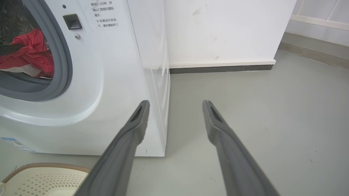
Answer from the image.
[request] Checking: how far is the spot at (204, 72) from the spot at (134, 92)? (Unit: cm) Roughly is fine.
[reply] 73cm
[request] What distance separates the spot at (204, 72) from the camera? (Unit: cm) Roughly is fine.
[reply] 93cm
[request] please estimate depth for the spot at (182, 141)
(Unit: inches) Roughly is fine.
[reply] 22in
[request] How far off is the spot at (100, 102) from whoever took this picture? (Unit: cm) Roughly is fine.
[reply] 30cm
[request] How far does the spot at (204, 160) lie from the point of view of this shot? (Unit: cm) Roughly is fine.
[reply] 50cm
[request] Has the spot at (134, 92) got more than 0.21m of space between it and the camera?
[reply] Yes
